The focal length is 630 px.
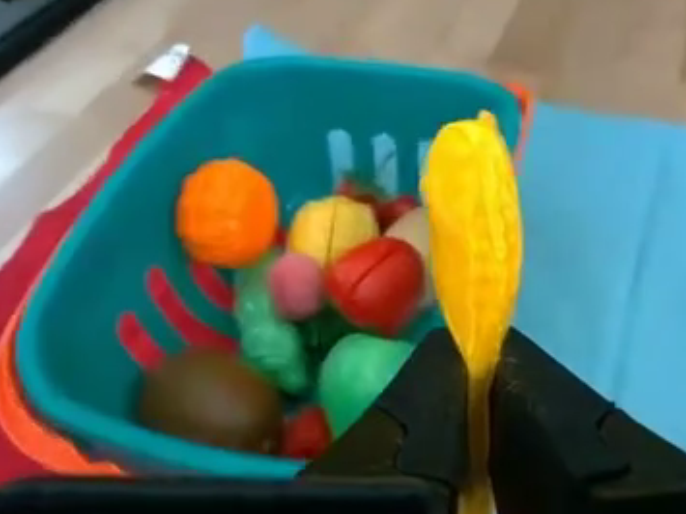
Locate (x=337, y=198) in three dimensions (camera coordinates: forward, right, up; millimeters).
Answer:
(335, -2, 31)

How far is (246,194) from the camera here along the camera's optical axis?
301mm

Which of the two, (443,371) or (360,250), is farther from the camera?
(360,250)

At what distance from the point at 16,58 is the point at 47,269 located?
0.393 meters

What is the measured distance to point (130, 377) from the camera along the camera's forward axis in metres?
0.277

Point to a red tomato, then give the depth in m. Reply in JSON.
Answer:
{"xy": [373, 285], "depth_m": 0.274}

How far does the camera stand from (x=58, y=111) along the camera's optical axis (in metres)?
0.502

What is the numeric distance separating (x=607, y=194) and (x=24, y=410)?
31.9 cm

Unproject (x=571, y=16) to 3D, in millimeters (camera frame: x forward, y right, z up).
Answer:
(511, 193, 204)

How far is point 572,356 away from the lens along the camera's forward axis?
0.982 ft

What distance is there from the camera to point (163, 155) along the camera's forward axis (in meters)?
0.296

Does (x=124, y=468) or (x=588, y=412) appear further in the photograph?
(x=124, y=468)

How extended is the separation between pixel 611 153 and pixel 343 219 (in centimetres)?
19.2

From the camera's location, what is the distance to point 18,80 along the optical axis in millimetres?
540

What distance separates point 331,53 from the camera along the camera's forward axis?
51.6 cm

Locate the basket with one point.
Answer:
(89, 410)

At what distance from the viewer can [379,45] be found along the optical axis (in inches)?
20.25

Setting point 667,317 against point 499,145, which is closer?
point 499,145

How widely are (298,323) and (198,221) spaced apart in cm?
6.6
